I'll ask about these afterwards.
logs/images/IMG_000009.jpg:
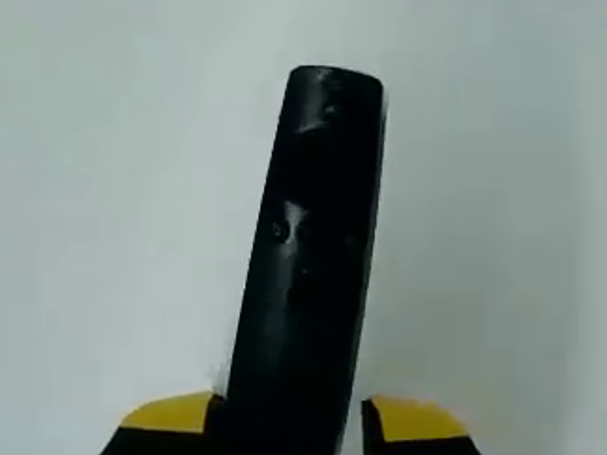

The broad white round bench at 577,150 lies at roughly 15.7 centimeters from the camera.
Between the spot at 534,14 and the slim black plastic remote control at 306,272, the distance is 20.0 centimeters.
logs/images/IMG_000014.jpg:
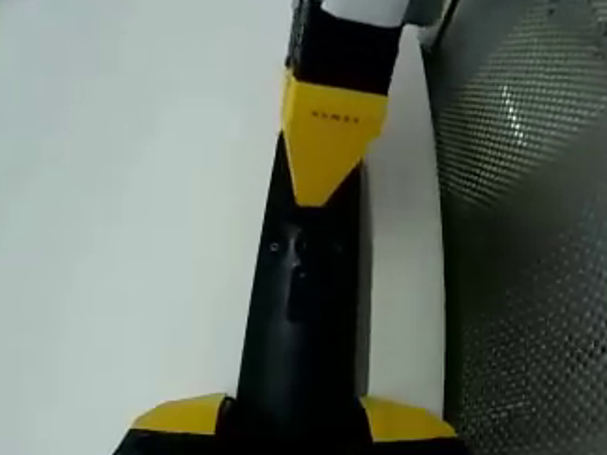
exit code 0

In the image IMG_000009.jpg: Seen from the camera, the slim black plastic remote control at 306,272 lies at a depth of 11.7 centimeters.
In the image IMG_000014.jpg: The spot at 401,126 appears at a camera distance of 19.5 centimeters.
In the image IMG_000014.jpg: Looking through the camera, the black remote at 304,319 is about 12.6 centimeters away.
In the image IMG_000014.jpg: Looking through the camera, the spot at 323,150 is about 11.0 centimeters away.
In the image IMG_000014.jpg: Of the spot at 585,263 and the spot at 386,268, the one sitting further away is the spot at 386,268.
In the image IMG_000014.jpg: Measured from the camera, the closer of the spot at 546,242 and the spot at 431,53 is the spot at 546,242.
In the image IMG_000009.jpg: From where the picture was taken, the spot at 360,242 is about 12.0 centimeters away.
